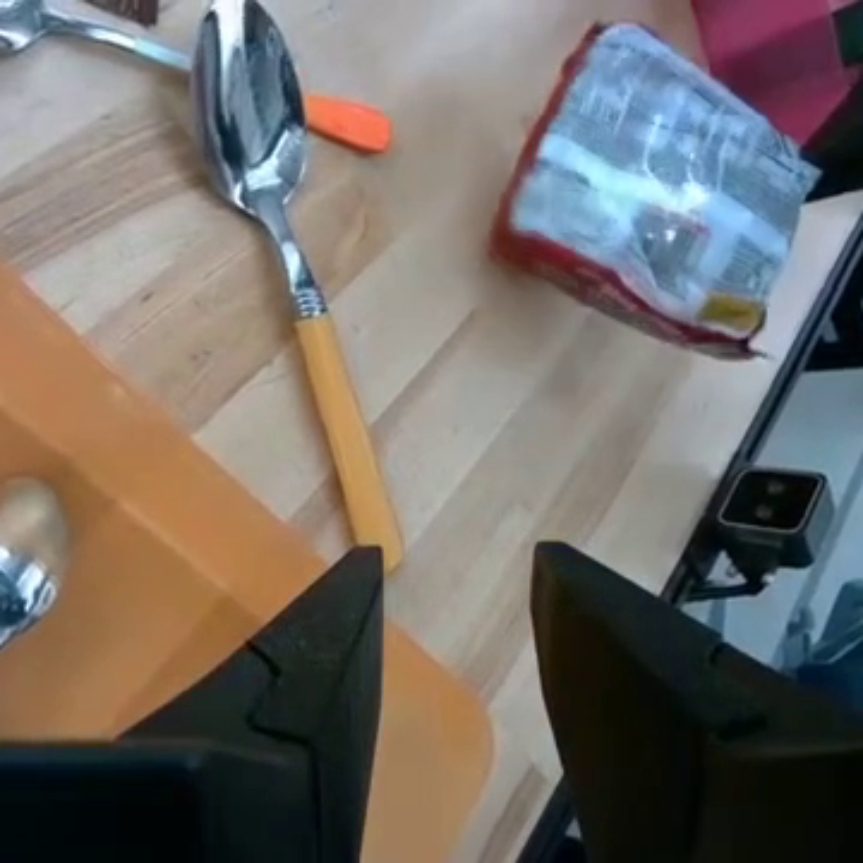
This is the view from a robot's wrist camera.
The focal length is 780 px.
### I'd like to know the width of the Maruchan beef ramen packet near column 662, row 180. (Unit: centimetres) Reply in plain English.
Width-wise, the Maruchan beef ramen packet near column 662, row 180 comes in at 10.8 centimetres.

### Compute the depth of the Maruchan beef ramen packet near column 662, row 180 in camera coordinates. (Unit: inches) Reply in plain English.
The z-distance from the camera to the Maruchan beef ramen packet near column 662, row 180 is 11.5 inches.

